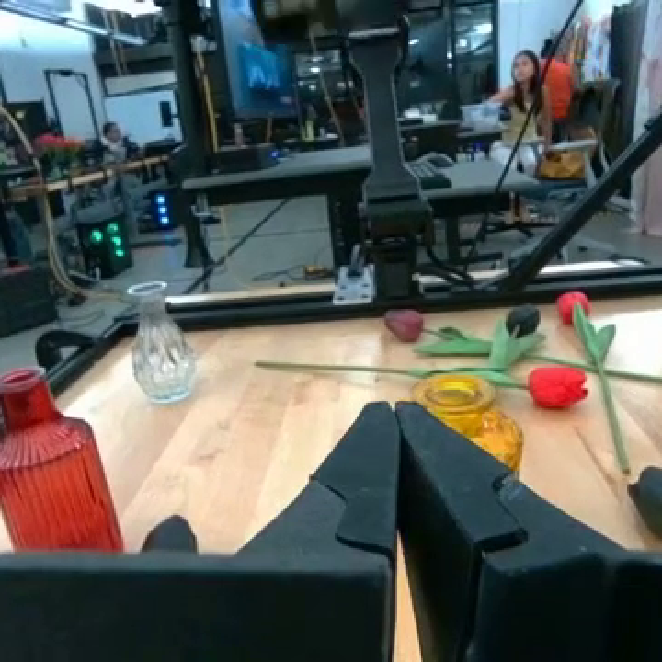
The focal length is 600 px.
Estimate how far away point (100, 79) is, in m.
5.446
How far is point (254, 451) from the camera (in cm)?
47.8
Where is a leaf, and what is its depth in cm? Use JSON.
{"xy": [501, 346], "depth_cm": 59.7}
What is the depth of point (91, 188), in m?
5.300
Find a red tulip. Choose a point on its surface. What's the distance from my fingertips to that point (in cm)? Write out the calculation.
Where the fingertips would meet: pixel (395, 441), depth ≈ 11.0 cm
Red tulip: pixel (558, 388), depth ≈ 48.2 cm
Ahead = object depth - fingertip depth = 48.2 - 11.0 = 37.2 cm
Right of the fingertips ≈ 16.7 cm
Down from the fingertips ≈ 2.3 cm
Straight-line distance = √(ahead² + right² + down²) = √(37.2² + 16.7² + 2.3²) = 40.8 cm
